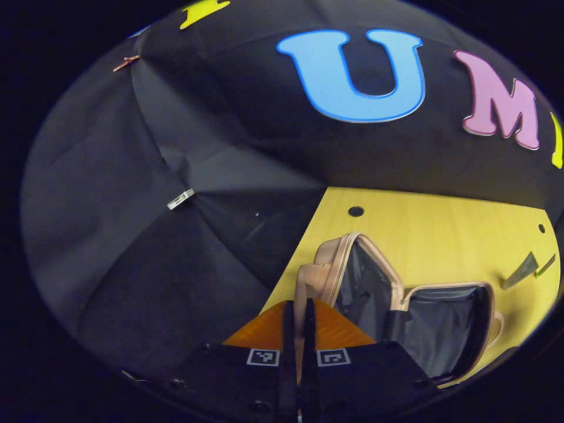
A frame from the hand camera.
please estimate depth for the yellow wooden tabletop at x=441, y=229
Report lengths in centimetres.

42.2

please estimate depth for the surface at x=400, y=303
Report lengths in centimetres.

26.5

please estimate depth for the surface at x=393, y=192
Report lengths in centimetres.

59.9

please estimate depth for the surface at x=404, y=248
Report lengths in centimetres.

42.7

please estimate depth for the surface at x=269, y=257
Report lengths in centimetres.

69.2

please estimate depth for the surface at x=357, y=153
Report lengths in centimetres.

50.7

